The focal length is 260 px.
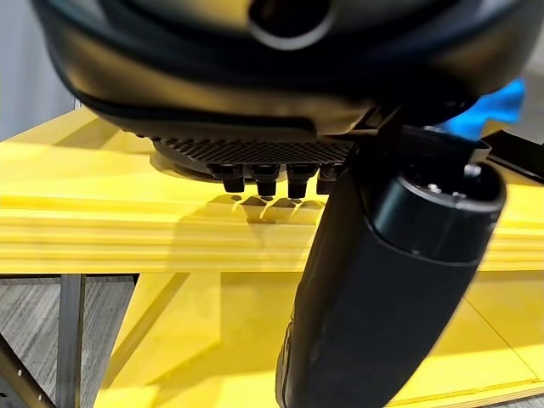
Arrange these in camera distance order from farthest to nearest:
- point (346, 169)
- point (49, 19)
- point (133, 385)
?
1. point (133, 385)
2. point (346, 169)
3. point (49, 19)

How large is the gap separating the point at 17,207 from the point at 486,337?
0.798 metres

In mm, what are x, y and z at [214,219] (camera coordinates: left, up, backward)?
(40, -2, -146)

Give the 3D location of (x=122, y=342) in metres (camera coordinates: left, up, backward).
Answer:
(0.281, -0.220, -0.448)

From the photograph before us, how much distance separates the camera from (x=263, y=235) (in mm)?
155

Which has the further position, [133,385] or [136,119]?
[133,385]

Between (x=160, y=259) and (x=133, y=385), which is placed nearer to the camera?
(x=160, y=259)

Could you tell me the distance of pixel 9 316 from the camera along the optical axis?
2.115ft

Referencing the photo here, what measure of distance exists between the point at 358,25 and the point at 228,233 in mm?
128

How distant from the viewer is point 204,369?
0.431 m

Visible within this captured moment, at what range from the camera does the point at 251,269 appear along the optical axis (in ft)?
0.546

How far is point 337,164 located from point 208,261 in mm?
104

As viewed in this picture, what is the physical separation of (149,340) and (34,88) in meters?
0.810

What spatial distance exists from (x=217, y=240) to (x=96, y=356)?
552mm

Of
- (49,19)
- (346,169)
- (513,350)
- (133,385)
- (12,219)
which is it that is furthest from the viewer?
(513,350)

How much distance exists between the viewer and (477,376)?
51.0cm

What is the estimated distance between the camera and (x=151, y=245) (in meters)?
0.145

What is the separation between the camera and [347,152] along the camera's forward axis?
7.1cm

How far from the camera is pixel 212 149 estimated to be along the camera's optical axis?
0.082 meters

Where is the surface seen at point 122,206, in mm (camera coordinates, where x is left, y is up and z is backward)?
(86, 5, -137)

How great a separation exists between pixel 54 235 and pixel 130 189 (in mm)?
43

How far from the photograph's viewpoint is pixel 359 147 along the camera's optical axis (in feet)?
0.199

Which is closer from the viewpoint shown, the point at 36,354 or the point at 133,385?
the point at 133,385
